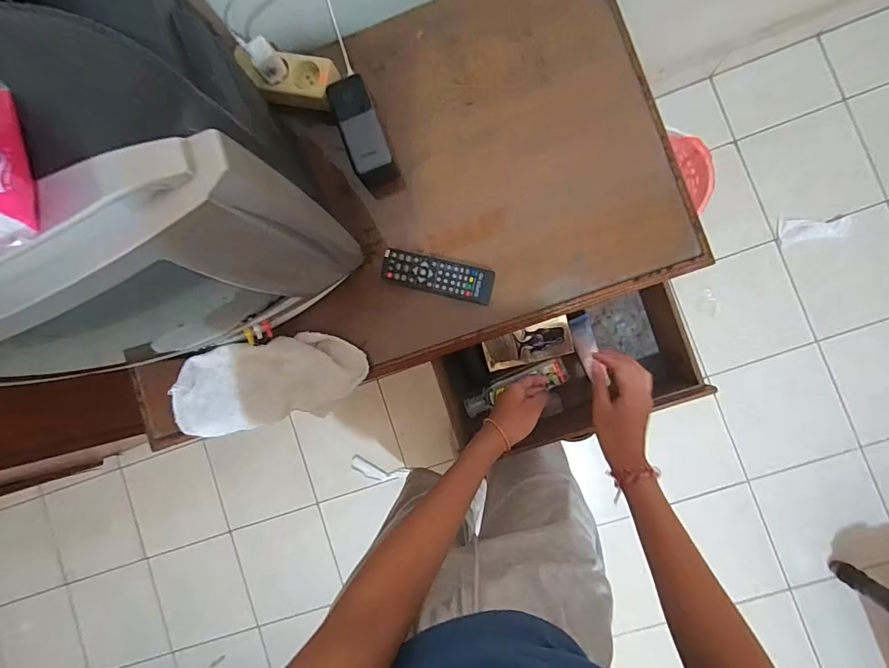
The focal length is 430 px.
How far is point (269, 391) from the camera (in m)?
0.586
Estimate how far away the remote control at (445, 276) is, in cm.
58.4
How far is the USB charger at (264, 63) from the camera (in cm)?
56.4
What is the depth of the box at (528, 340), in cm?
68.3
